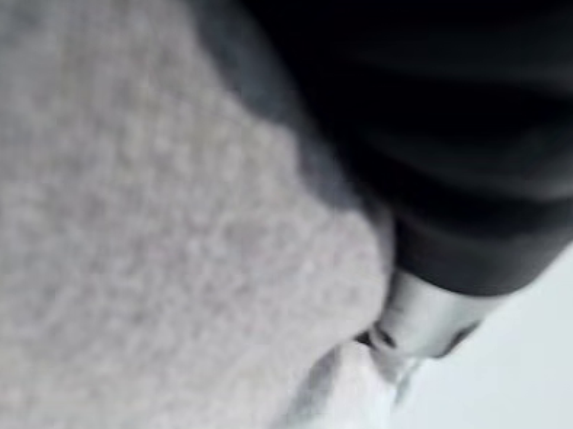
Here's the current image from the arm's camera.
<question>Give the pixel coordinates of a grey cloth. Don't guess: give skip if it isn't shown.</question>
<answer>(38, 310)</answer>
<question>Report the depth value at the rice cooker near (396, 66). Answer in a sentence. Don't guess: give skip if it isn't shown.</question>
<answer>skip</answer>
